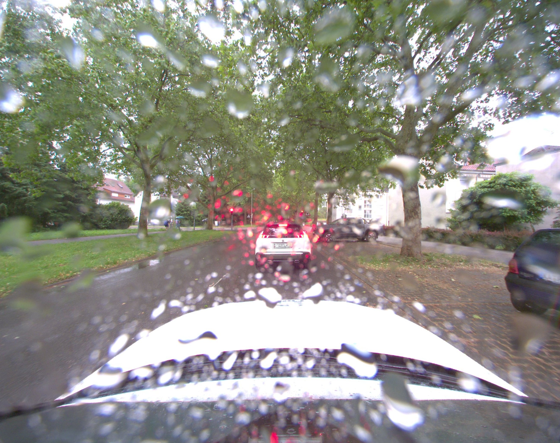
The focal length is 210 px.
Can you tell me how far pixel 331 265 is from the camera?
610 cm

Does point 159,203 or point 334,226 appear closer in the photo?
point 334,226

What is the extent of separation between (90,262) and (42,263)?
3.47 feet

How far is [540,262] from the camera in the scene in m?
2.96

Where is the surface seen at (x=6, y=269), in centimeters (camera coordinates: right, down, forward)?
(-726, 128, 549)

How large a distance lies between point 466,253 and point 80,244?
718 inches

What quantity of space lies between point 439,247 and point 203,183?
28.4 meters

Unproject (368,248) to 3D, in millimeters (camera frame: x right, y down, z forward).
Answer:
(4690, 1559, 11691)

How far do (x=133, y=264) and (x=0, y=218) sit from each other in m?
22.7

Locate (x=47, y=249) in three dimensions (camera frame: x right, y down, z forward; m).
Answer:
(-9.17, 1.14, 8.13)

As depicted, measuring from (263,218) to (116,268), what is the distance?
5.21 metres

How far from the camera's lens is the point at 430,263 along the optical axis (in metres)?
6.85

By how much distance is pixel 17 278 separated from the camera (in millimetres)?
4811

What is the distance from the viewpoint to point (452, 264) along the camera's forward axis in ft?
22.0

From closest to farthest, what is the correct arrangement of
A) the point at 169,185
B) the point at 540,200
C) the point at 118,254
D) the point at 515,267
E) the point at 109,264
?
the point at 515,267, the point at 109,264, the point at 118,254, the point at 540,200, the point at 169,185

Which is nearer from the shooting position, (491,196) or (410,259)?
(410,259)

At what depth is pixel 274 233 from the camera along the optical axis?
6.35 metres

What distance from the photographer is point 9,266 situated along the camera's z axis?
591 cm

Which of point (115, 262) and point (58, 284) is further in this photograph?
point (115, 262)

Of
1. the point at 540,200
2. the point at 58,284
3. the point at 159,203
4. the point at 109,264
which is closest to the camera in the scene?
the point at 58,284

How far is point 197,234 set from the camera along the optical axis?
64.3ft

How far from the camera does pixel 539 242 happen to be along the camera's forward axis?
125 inches

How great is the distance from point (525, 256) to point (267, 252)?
520cm
